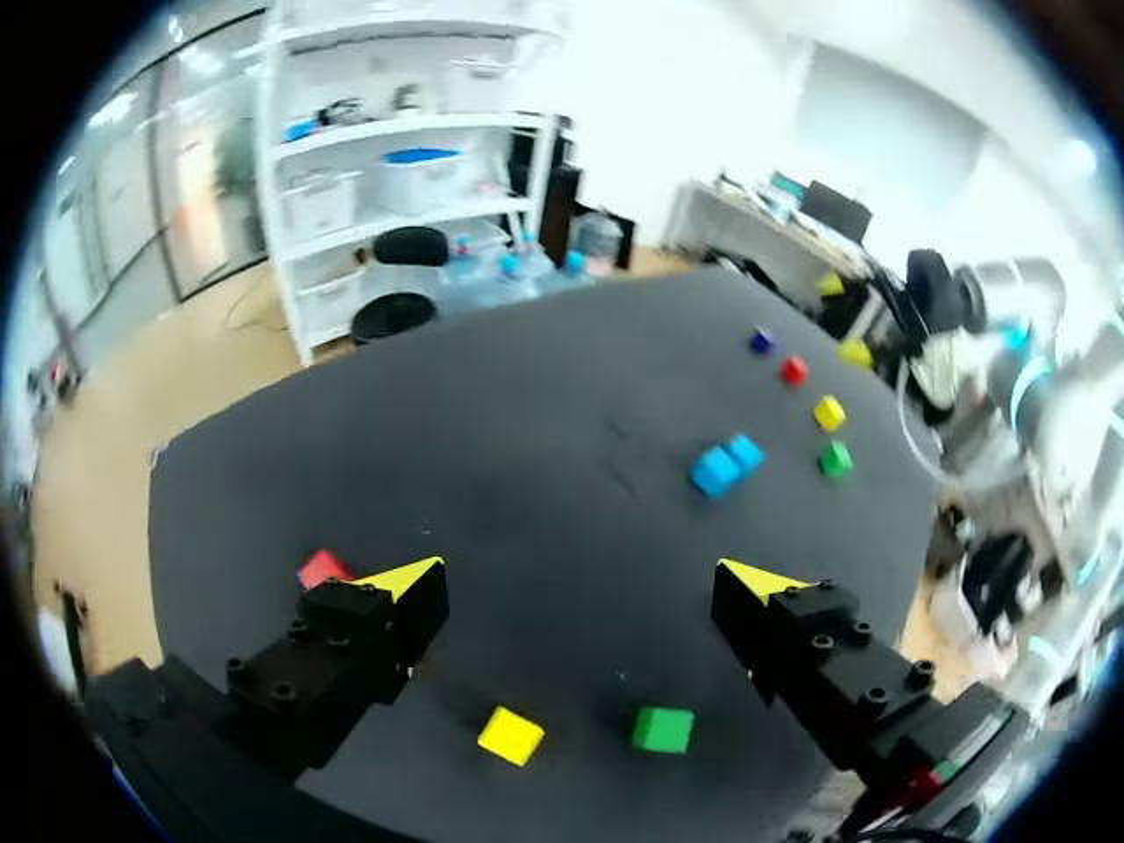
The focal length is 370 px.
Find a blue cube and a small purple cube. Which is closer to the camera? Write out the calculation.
Blue cube: pixel (715, 473), depth ≈ 32.8 cm
Small purple cube: pixel (763, 341), depth ≈ 53.3 cm
Compare the depths: 32.8 < 53.3
Answer: blue cube
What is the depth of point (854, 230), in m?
1.816
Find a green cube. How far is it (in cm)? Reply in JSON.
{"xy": [661, 729], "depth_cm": 17.6}
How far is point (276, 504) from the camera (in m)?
0.248
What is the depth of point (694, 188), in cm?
233.5
